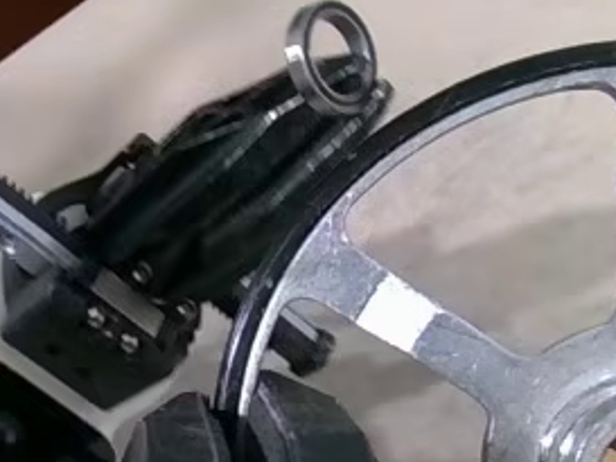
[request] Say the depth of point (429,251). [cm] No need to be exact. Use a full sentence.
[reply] Along the camera's viewing axis, point (429,251) is 33 cm out.
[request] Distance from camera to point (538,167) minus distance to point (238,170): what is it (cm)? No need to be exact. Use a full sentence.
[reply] The depth gap between point (238,170) and the farther point (538,167) is 16 cm.
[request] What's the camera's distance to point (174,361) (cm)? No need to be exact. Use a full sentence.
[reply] Looking through the camera, point (174,361) is about 21 cm away.
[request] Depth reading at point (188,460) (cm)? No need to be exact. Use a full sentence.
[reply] From where the picture was taken, point (188,460) is about 7 cm away.
